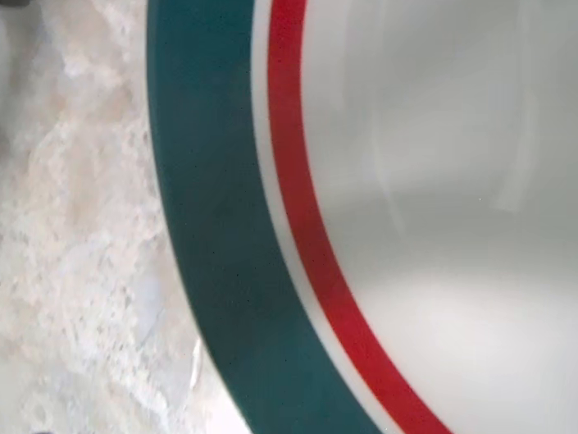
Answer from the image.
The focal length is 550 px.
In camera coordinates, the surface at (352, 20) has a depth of 10.0 centimetres.
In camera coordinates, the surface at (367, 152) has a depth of 10.6 centimetres.
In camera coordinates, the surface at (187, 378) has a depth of 15.0 centimetres.
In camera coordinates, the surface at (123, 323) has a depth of 15.6 centimetres.
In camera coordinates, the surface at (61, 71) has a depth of 14.5 centimetres.
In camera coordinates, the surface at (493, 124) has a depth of 9.7 centimetres.
